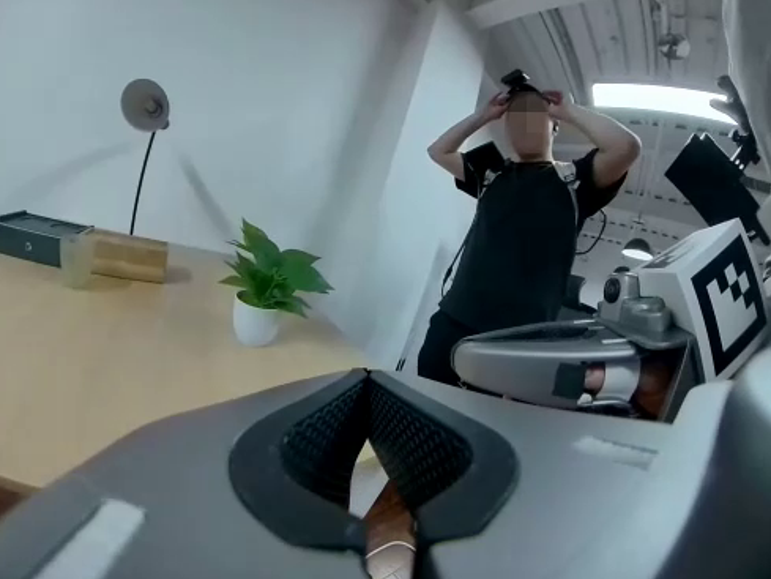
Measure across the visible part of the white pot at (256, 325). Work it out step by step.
True span ~ 8.0 cm
Opposite edges: (233, 318), (277, 332)
Span in the image = sqrt((277 - 233)**2 + (332 - 318)**2) = 46 px
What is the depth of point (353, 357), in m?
0.472
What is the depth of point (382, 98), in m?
1.199
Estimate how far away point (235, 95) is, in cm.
82.6
